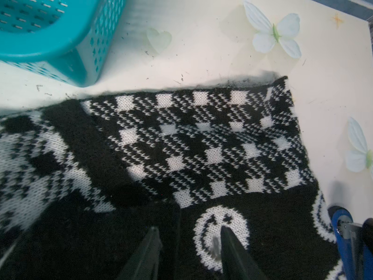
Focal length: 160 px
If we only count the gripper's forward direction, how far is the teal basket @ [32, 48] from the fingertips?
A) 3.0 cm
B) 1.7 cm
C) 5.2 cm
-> A
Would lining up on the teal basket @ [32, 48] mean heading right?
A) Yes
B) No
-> B
